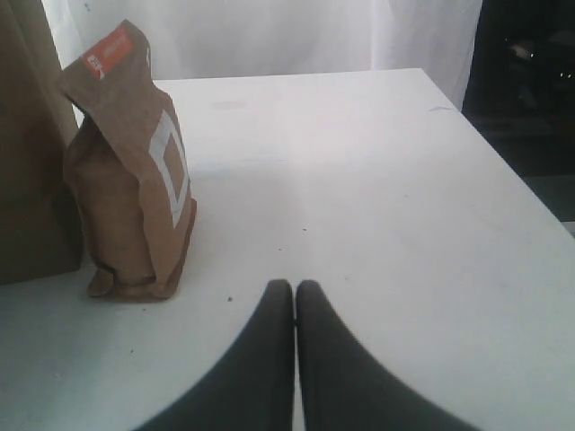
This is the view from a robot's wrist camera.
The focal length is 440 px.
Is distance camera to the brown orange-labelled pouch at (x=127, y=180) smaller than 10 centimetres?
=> No
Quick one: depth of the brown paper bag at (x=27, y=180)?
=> Around 32.4 centimetres
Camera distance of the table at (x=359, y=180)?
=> Around 47.0 centimetres
